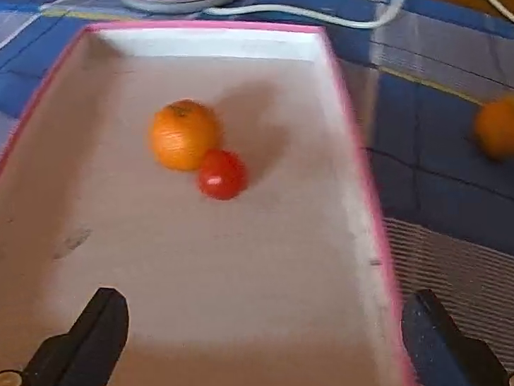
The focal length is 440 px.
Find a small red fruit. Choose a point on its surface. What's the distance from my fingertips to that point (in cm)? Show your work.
Where the fingertips would meet: at (262, 288), depth: about 13.1 cm
Small red fruit: at (223, 174), depth: about 21.5 cm
Ahead = object depth - fingertip depth = 21.5 - 13.1 = 8.4 cm
Right of the fingertips: about -1.9 cm
Down from the fingertips: about -3.5 cm
Straight-line distance = sqrt(ahead^2 + right^2 + down^2) = sqrt(8.4^2 + (-1.9)^2 + (-3.5)^2) = 9.3 cm
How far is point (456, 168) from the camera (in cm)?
27.1
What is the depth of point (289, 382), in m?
0.162
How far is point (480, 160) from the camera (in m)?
0.281
